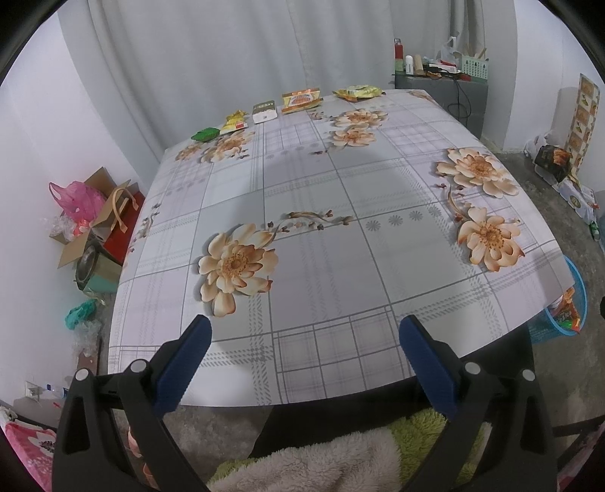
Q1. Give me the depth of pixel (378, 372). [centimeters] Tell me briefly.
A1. Seen from the camera, pixel (378, 372) lies at a depth of 15 cm.

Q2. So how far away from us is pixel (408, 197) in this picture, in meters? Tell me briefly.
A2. Seen from the camera, pixel (408, 197) lies at a depth of 0.24 m.

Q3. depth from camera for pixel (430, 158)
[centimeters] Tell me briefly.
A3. The depth of pixel (430, 158) is 27 cm.

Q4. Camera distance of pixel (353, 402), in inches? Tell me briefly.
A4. Pixel (353, 402) appears at a camera distance of 6 in.

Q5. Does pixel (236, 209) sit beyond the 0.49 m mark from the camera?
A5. Nope

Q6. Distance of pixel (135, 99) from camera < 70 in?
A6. Yep

